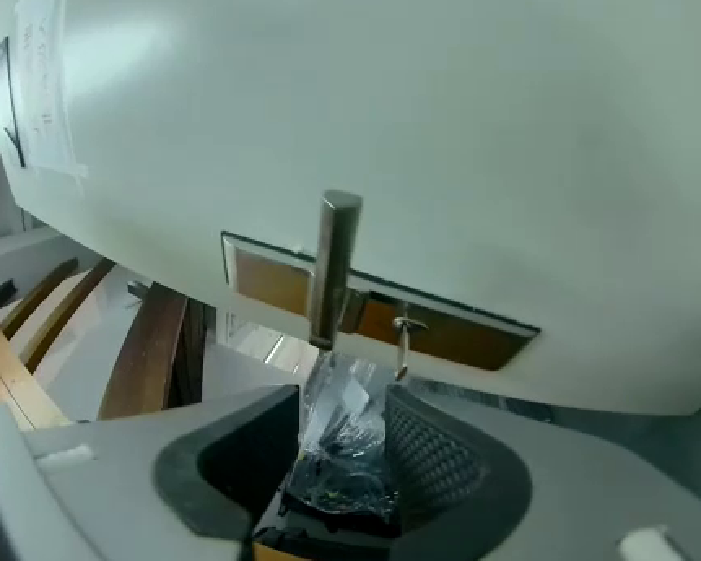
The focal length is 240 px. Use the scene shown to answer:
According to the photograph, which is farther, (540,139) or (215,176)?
(215,176)

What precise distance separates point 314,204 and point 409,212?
0.225ft

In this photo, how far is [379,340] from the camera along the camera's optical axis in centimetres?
24.5

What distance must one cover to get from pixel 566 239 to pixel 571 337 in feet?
0.404

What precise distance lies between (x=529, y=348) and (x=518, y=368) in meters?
0.035

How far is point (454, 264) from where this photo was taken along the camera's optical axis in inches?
7.24

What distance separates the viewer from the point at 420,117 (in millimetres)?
129

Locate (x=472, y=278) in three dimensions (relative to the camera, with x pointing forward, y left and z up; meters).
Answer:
(0.189, -0.099, 0.001)

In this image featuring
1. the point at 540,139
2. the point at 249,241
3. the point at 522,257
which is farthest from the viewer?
the point at 249,241

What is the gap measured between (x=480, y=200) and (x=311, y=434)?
0.782 meters

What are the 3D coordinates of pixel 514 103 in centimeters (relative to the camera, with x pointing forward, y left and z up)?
(11.1, -9.9, 10.5)

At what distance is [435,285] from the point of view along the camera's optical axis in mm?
198

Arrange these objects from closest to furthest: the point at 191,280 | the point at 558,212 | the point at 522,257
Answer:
the point at 558,212, the point at 522,257, the point at 191,280

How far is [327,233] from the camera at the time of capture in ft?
0.419

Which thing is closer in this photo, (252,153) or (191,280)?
(252,153)

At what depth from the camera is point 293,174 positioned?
0.537 ft

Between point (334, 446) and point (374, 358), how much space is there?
577 millimetres

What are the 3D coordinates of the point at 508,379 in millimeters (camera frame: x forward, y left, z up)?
(258, -190, -120)

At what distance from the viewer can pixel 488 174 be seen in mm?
140

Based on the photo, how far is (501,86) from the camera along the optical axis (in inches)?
4.22

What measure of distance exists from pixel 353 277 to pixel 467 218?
10.1cm

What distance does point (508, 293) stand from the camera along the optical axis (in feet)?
0.624

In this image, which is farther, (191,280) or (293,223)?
(191,280)
